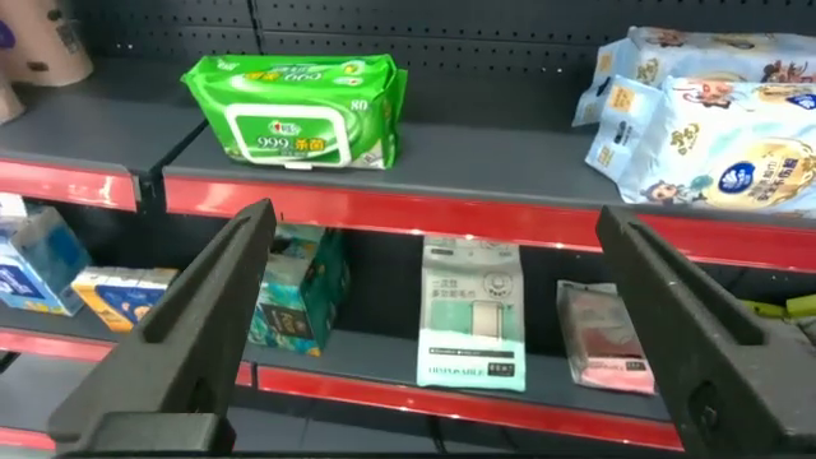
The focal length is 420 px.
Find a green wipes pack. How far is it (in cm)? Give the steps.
Location: (301, 112)
Opposite edges: (204, 112), (399, 112)
Size in the image = 399 - 204 = 195 px
Physical size ≈ 18.4 cm
Distance from the camera = focal length × physical size / size in the image = 420 × 18.4 / 195 = 39.6 cm
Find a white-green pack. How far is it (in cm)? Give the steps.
Location: (472, 320)
Opposite edges: (421, 311), (523, 316)
Size in the image = √((523 - 421)² + (316 - 311)²) = 102 px
Physical size ≈ 16.4 cm
Distance from the camera = focal length × physical size / size in the image = 420 × 16.4 / 102 = 67.5 cm
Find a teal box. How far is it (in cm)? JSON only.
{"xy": [43, 254], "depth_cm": 67.8}
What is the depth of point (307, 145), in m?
0.406
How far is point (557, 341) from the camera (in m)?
0.742
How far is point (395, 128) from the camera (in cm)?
42.8
